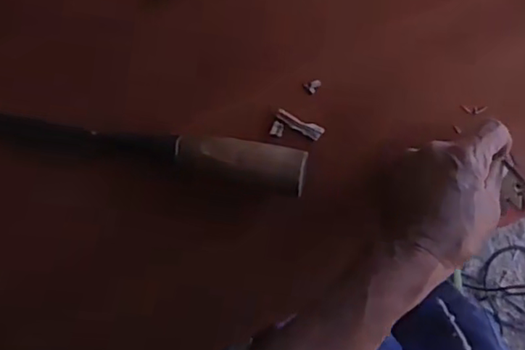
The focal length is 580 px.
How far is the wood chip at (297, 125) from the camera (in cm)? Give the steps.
Edges: (275, 113), (322, 136)
Real span ≈ 4.3 cm
Span in pixels = √((322 − 275)² + (136 − 113)²) = 52 px
Depth = focal length × real span ÷ span in pixels = 580 × 4.3 ÷ 52 = 48.0 cm
